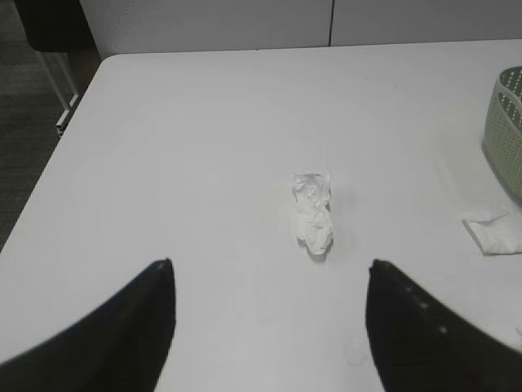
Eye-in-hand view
How far forward is the basket at (502, 132), measured from the fingertips along where the gripper points?
a) 16.5 centimetres b) 33.2 centimetres
b) 33.2 centimetres
L/R offset to the basket at (502, 132) from the tips?
a) left: 25.6 centimetres b) right: 25.6 centimetres
b) right: 25.6 centimetres
